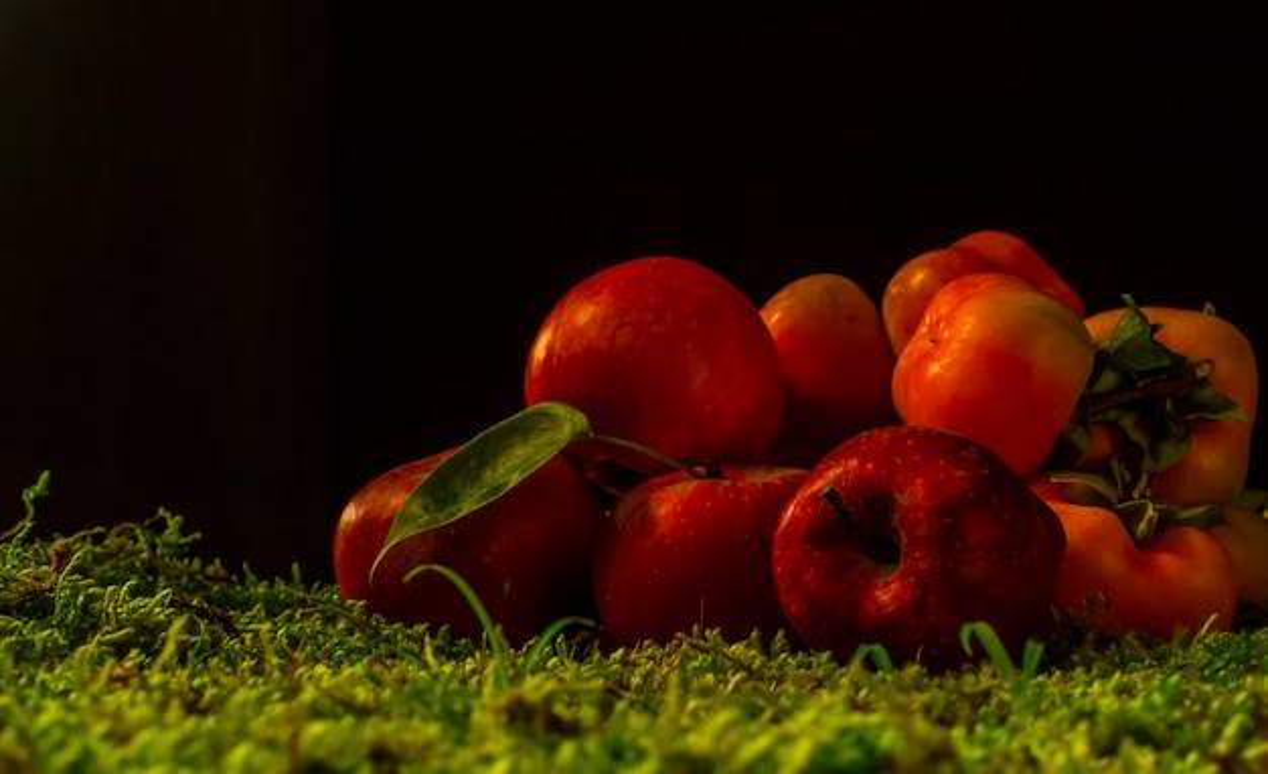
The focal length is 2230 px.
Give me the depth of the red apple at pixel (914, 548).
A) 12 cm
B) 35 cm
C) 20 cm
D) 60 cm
D
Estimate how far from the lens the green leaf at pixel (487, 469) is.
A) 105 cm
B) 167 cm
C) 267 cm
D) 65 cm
D
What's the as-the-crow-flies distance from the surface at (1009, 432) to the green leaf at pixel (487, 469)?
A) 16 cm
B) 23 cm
A
